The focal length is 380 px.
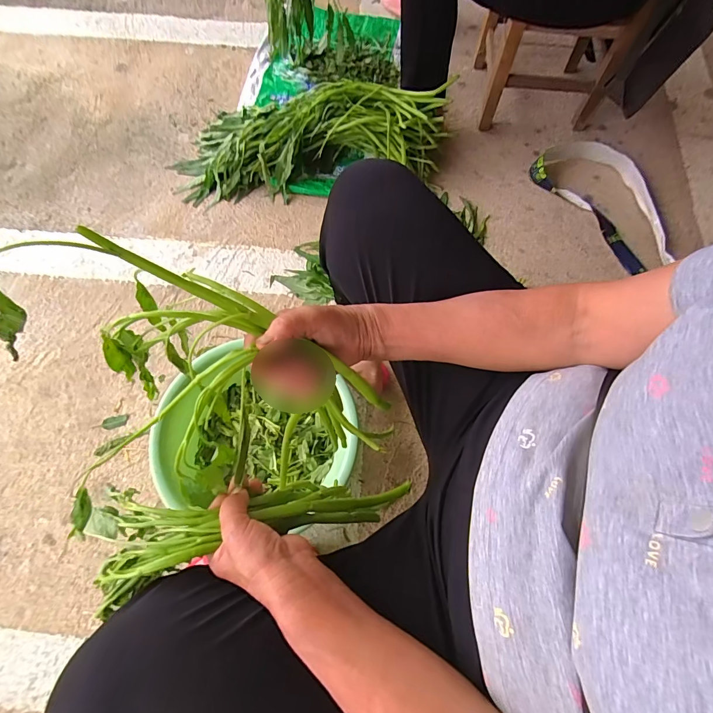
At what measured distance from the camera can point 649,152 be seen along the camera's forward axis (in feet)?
3.42

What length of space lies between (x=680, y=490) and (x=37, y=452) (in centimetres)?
95.3

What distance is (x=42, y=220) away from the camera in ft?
2.85

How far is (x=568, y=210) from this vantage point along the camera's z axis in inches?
38.00

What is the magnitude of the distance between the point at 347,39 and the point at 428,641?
1.33m

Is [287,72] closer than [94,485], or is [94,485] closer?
[94,485]

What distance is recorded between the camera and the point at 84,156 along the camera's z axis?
92.8cm

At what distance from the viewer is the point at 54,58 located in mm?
987

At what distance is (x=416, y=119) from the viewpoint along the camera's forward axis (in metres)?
0.85

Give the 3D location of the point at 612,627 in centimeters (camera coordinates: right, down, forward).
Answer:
(12.9, 13.7, 19.1)

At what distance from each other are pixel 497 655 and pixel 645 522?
0.455ft

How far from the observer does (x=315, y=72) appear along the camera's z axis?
103.5 cm

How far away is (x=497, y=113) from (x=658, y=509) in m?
1.18

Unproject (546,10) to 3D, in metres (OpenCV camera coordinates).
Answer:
(0.362, -0.659, 0.723)

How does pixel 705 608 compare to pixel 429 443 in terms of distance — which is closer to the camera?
pixel 705 608

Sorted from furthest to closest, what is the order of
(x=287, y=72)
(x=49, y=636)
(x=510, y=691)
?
(x=287, y=72) > (x=49, y=636) > (x=510, y=691)

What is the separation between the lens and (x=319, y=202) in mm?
947

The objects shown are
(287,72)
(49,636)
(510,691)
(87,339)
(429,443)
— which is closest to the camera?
(510,691)

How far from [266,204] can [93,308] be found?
17.82 inches

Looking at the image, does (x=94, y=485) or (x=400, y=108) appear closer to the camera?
(x=94, y=485)

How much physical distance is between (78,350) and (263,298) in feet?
1.30

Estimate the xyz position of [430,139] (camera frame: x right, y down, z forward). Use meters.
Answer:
(0.176, -0.517, 0.905)

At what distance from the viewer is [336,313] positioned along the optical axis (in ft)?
1.13
